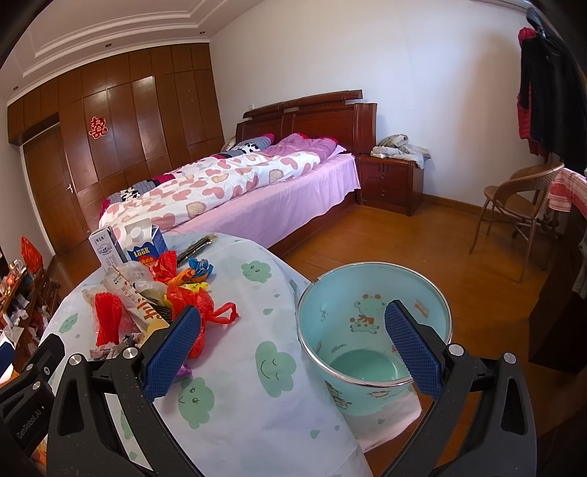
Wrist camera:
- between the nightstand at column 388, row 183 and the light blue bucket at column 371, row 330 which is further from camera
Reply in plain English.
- The nightstand is deeper.
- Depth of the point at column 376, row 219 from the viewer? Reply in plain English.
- Estimated at 1.76 meters.
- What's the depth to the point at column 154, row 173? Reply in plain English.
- The camera is 2.90 meters from the point at column 154, row 173.
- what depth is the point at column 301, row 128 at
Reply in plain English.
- Roughly 2.22 meters.
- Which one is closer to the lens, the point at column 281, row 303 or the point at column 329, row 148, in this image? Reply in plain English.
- The point at column 281, row 303 sits closer.
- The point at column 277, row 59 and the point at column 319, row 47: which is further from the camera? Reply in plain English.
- The point at column 277, row 59 is the farther one.
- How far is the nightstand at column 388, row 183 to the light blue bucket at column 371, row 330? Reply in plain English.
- It comes to 1.61 meters.
